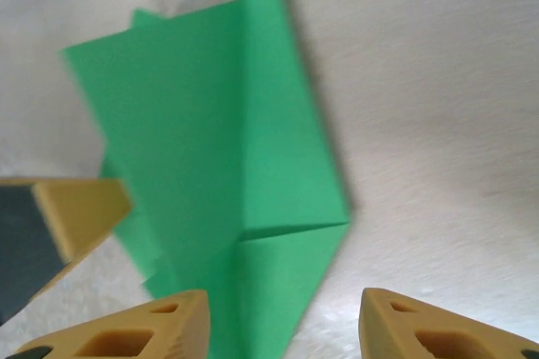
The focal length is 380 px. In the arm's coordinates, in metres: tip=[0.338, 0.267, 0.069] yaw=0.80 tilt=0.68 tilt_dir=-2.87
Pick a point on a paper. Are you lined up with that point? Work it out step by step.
Paper: at (199, 96)
Going straight down, the gripper lands at: (374, 243)
Gap right in the picture ≈ -0.063 m
Gap up in the picture ≈ 0.055 m
Picture right, in the arm's axes = (cos(yaw), sin(yaw)) = (cos(0.80), sin(0.80)) = (0.697, 0.717)
Picture up, in the arm's axes = (-sin(yaw), cos(yaw)) = (-0.717, 0.697)
Move = gap right × picture right + gap up × picture up = -0.063 × (0.697, 0.717) + 0.055 × (-0.717, 0.697) = (-0.083, -0.007) m
New position = tip + move = (0.338, 0.267) + (-0.083, -0.007) = (0.255, 0.260) m
Length of the move = √((-0.083)² + (-0.007)²) = 0.083 m
Lined up (within 0.02 m)? 0.083 ≥ 0.02, so no
